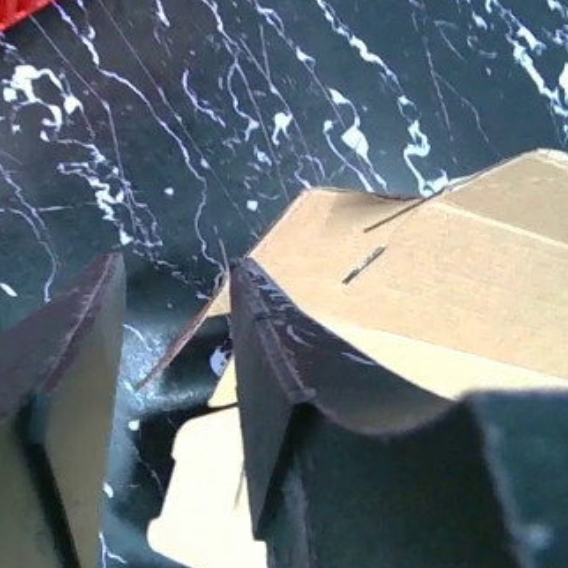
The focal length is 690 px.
would 10 centimetres of forward travel leave the gripper short of the cardboard at [500, 283]
(yes/no)
Answer:
No
Lateral offset direction of the cardboard at [500, 283] relative to the TCP: left or right?
Answer:
Relative to my fingers, the cardboard at [500, 283] is on my right.
